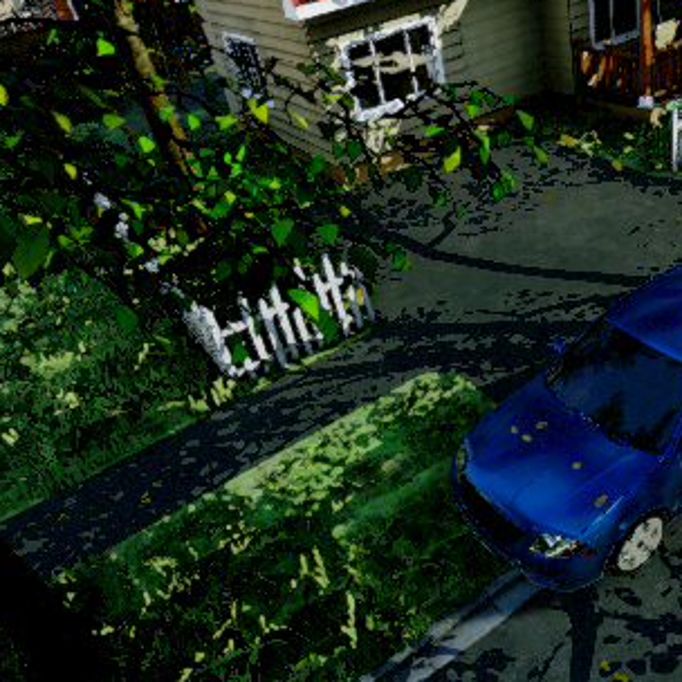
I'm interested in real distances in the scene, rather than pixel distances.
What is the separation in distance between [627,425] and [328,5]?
29.3ft

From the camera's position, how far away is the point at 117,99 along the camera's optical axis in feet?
79.7

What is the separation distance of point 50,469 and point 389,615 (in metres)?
4.36

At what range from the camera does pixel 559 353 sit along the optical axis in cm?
654

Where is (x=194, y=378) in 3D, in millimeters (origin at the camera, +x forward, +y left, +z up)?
(9561, 1778, -463)

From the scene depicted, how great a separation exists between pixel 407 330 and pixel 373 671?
456 centimetres

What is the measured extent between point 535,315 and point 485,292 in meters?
0.94

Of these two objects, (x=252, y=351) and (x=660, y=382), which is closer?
(x=660, y=382)

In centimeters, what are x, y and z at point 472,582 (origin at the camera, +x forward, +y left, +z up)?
(605, -115, -205)

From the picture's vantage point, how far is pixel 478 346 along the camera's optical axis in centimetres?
857

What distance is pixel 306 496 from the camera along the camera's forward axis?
733cm

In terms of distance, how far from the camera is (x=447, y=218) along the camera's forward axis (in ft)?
37.8

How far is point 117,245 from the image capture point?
180 centimetres

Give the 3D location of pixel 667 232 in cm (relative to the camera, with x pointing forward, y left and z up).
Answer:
(965, -470, 156)

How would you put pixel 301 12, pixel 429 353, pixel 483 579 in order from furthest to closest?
pixel 301 12
pixel 429 353
pixel 483 579

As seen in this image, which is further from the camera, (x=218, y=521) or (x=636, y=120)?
(x=636, y=120)

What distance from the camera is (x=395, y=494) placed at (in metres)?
7.02

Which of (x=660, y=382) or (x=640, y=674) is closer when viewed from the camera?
(x=640, y=674)

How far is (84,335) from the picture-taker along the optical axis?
1121 centimetres

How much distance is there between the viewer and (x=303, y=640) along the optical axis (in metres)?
6.06

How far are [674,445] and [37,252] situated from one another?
17.1ft

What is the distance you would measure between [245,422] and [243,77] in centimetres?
1171

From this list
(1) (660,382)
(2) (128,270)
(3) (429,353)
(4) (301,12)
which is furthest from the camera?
(2) (128,270)
